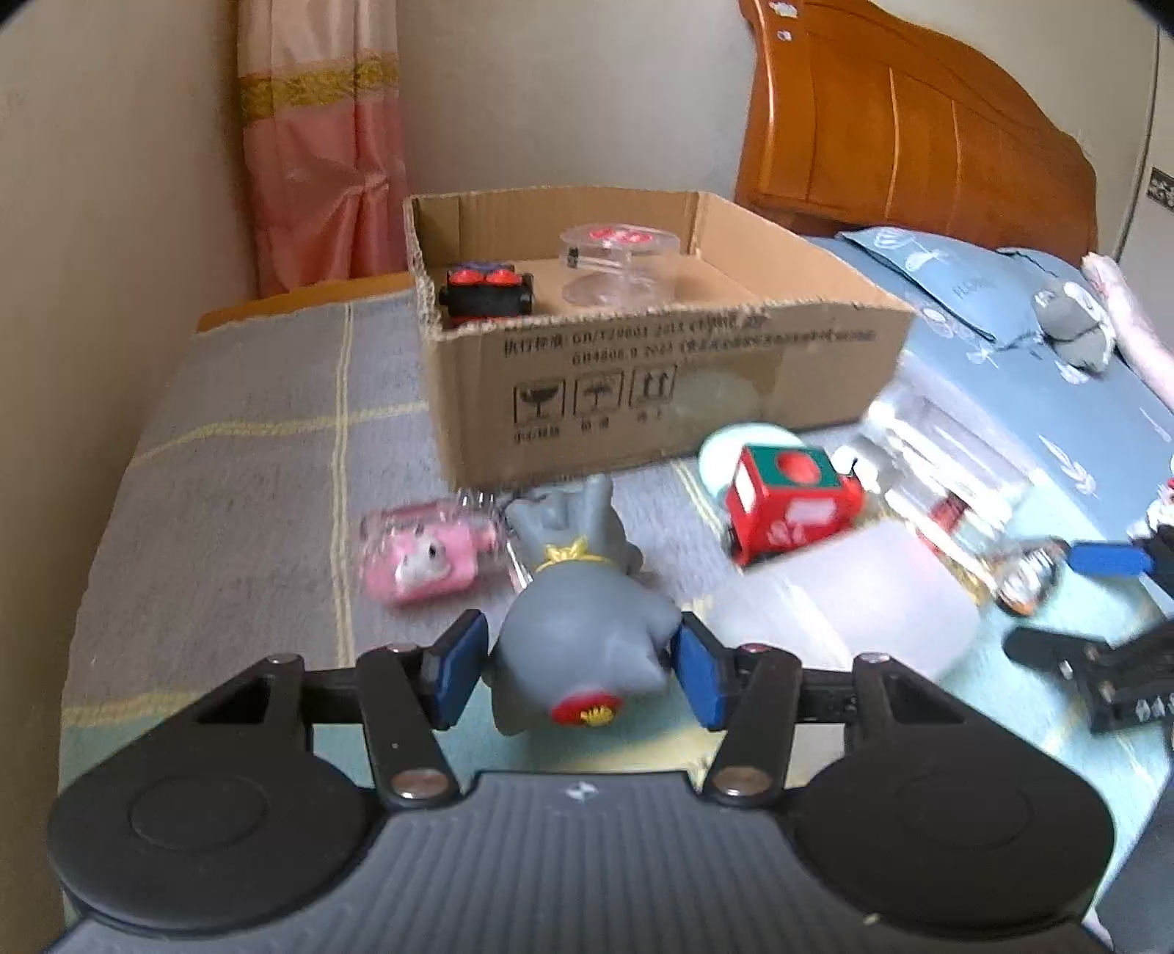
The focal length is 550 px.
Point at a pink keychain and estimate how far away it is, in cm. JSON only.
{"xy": [425, 551], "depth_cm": 18.0}
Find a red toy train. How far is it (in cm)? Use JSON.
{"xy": [789, 498], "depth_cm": 18.0}
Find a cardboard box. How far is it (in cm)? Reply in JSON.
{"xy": [776, 332], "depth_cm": 22.4}
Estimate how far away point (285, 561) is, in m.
0.196
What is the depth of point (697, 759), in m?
0.156
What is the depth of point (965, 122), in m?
0.911
